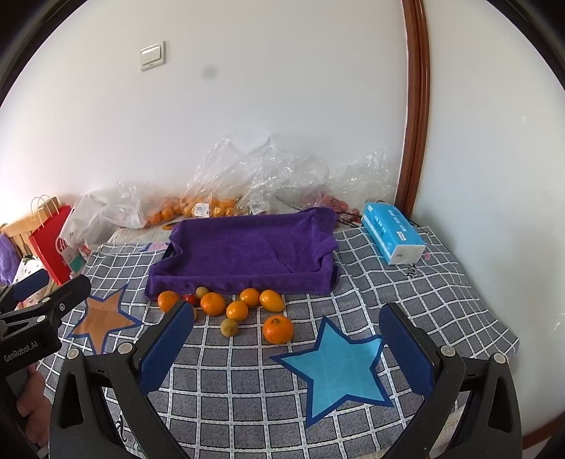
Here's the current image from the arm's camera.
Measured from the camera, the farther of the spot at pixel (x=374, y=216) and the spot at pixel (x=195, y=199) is the spot at pixel (x=195, y=199).
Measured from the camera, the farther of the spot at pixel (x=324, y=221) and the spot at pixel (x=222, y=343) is the spot at pixel (x=324, y=221).
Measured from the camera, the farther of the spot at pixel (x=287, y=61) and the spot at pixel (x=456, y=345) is the spot at pixel (x=287, y=61).
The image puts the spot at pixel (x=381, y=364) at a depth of 24.5 cm.
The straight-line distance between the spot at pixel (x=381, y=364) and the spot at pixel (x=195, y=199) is 58.4 cm.
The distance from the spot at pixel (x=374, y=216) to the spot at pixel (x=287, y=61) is 47.7 cm.
